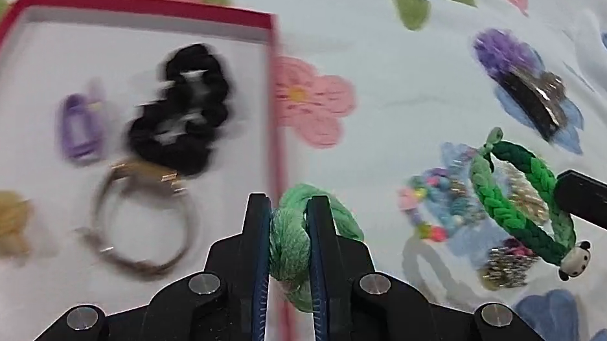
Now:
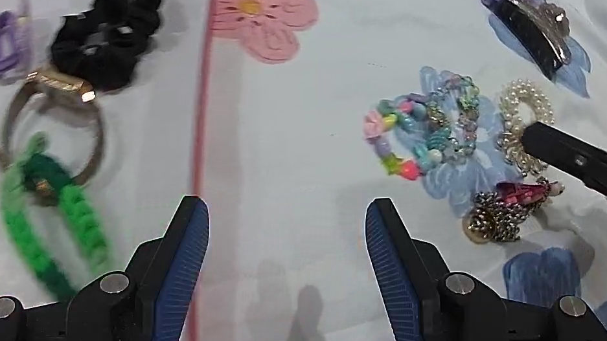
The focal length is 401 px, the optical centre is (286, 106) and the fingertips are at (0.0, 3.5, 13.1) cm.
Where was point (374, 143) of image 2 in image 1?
[408, 214]
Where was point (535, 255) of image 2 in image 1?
[539, 296]
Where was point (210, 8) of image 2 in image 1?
[270, 99]
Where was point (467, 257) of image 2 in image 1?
[483, 301]
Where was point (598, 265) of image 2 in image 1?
[593, 301]
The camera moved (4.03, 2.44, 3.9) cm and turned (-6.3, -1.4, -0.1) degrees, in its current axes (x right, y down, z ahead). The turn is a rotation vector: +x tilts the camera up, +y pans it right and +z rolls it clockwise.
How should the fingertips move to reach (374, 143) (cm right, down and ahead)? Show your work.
In image 1: (408, 214)
Lens distortion: too large to triangulate
Depth by eye ≈ 22.8 cm
Right of the camera = (x - centre x) × depth / focal length = (374 - 286) × 22.8 / 401 = 5.0 cm
Down from the camera = (y - centre y) × depth / focal length = (143 - 106) × 22.8 / 401 = 2.1 cm
Offset = (right, down, depth) - fingertips = (5.0, 2.1, 22.8) - (0.0, 3.5, 13.1) = (5.0, -1.4, 9.7) cm
If I closed now, would that point be between the fingertips? no
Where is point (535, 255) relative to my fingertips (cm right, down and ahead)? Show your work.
In image 1: (539, 296)
Lens distortion: too large to triangulate
Depth by eye ≈ 19.2 cm
Right of the camera ≈ 14.8 cm
Down from the camera ≈ 8.9 cm
Offset = (right, down, depth) - fingertips = (14.8, 8.9, 19.2) - (0.0, 3.5, 13.1) = (14.8, 5.4, 6.1) cm
If I closed now, would that point be between the fingertips? no
